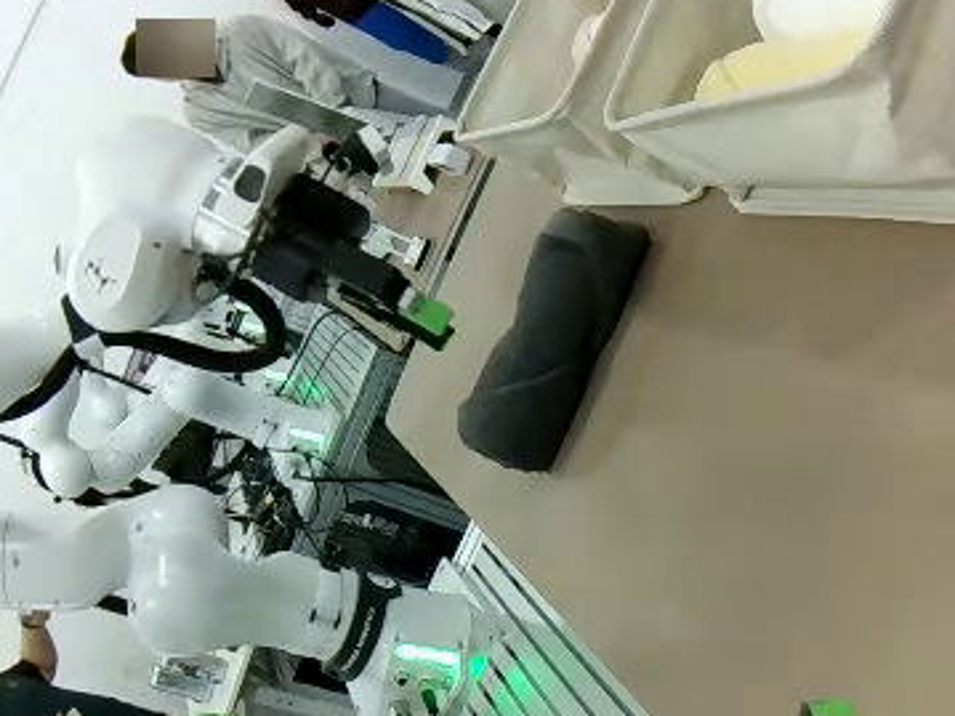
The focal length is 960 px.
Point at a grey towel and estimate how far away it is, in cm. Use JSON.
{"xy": [557, 342], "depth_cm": 72.9}
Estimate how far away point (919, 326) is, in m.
0.466
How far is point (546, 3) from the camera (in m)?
0.856
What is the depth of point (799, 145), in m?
0.458
